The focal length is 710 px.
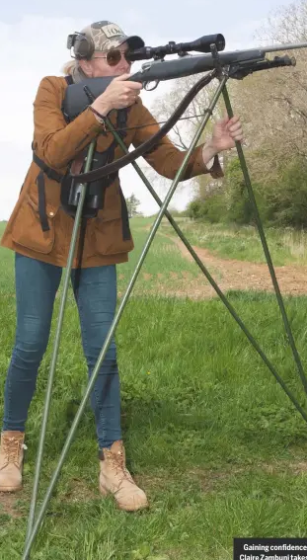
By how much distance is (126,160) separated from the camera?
3.65m

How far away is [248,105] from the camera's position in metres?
31.9

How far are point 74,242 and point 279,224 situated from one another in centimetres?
2899

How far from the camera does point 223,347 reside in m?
6.85

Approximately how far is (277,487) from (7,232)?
227cm

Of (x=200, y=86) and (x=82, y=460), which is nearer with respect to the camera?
(x=200, y=86)

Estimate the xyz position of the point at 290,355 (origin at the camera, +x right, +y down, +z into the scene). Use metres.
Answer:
(1.33, 0.72, 6.83)

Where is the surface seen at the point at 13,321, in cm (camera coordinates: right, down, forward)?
(-156, 46, 785)

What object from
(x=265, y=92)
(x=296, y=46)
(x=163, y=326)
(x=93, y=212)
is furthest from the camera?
(x=265, y=92)

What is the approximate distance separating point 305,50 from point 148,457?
2729cm

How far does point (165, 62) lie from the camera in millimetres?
3505

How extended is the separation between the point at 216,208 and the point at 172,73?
37.6 m

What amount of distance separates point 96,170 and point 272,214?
96.4ft

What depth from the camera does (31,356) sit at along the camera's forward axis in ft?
13.4

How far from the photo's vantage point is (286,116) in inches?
1219

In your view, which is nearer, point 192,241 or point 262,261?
point 262,261

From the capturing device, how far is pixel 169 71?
350cm

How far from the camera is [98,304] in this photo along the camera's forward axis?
397cm

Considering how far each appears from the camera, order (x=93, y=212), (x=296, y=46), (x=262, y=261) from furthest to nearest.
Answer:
(x=262, y=261)
(x=93, y=212)
(x=296, y=46)

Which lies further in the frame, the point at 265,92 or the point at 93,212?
the point at 265,92

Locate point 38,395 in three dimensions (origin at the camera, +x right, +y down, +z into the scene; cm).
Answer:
(-96, 96, 586)

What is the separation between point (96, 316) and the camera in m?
3.97

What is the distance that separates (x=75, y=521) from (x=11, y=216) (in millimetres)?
1761
